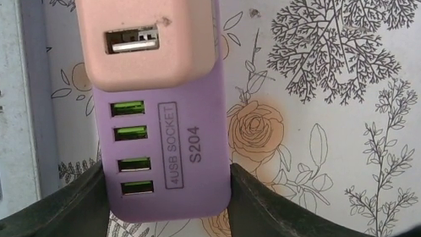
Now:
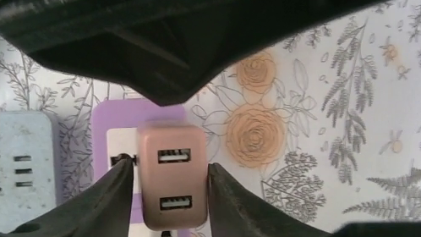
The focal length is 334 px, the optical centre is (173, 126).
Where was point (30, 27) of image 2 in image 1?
moved
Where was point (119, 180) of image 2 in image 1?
on the gripper
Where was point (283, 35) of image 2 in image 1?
moved
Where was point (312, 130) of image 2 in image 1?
out of view
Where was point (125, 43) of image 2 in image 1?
out of view
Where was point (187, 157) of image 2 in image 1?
moved
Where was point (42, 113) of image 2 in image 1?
out of view
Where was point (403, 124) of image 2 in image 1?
out of view
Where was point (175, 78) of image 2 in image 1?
moved
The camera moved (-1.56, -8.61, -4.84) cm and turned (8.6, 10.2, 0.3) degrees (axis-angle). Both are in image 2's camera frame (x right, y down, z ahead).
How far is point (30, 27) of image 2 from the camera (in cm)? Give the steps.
Same point in image 1: it moved, so can't triangulate
Estimated depth ≈ 6.4 cm
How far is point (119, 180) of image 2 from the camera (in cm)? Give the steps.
Same point in image 1: it moves with the camera, so can't triangulate
Estimated depth ≈ 11.6 cm
